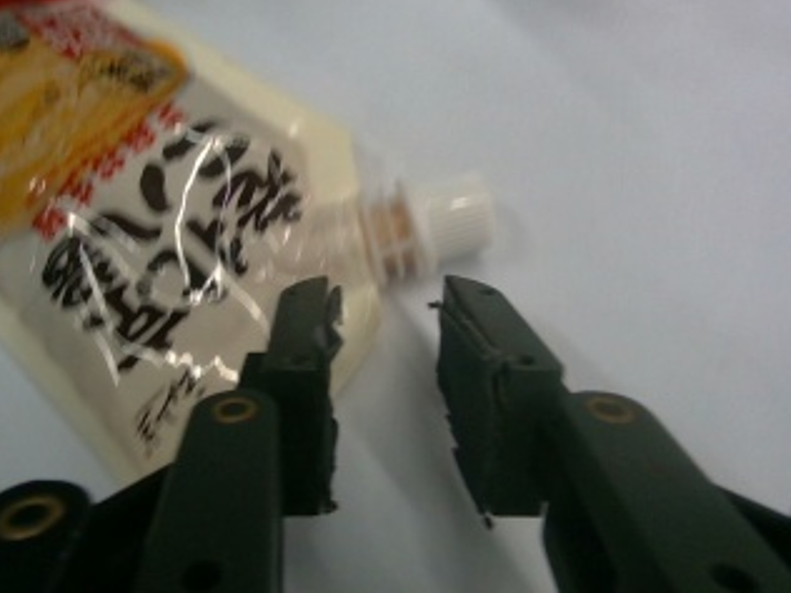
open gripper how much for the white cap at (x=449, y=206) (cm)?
about 1.9 cm
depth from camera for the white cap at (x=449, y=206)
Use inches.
about 5.1 in
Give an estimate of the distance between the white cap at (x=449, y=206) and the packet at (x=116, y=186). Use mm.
about 78 mm
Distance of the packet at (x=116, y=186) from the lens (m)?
about 0.125 m
